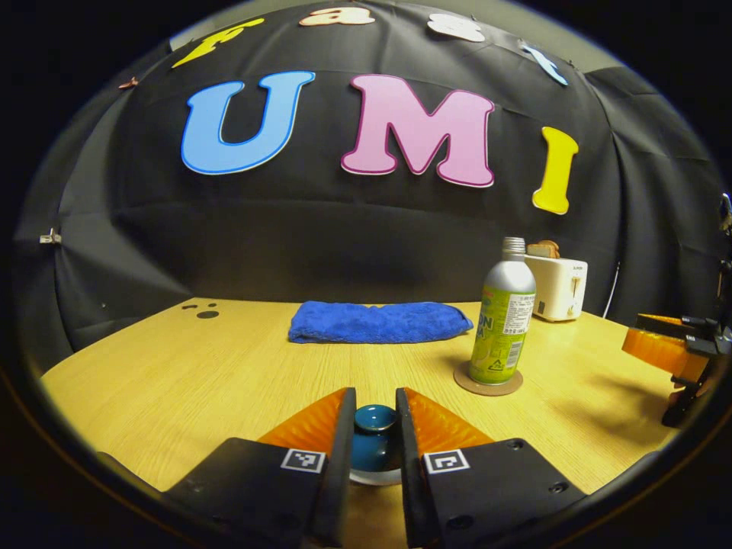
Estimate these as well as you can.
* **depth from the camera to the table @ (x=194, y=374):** 23.1 centimetres
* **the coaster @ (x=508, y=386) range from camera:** 22.5 centimetres
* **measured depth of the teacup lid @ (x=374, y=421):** 10.9 centimetres
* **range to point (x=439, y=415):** 10.0 centimetres
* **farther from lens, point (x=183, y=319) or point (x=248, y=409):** point (x=183, y=319)
